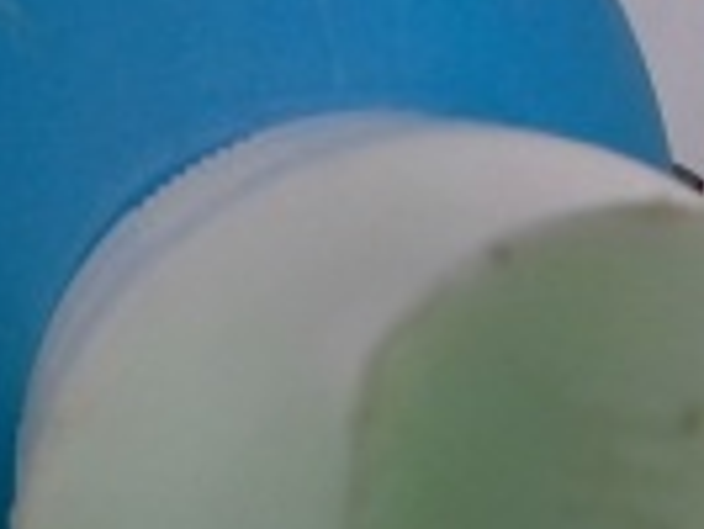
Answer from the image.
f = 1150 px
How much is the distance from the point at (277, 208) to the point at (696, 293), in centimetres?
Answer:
2.0 cm
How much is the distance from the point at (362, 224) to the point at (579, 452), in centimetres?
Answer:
1.4 cm
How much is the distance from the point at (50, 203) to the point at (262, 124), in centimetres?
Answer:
1.5 cm
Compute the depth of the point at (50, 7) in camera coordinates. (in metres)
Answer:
0.079 m
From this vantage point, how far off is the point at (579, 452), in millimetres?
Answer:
55 mm
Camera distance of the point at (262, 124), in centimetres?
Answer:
7.5 cm
